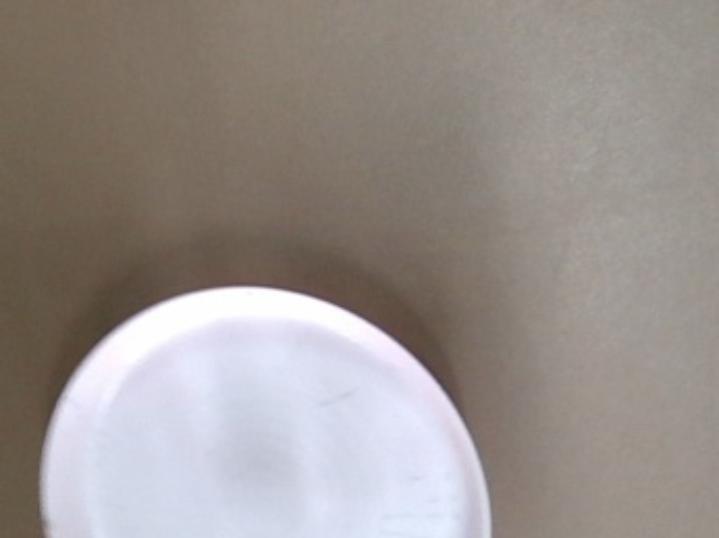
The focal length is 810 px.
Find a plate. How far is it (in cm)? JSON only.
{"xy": [254, 453], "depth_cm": 33.0}
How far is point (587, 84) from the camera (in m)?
0.281
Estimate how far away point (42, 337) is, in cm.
34.8
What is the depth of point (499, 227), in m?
0.296
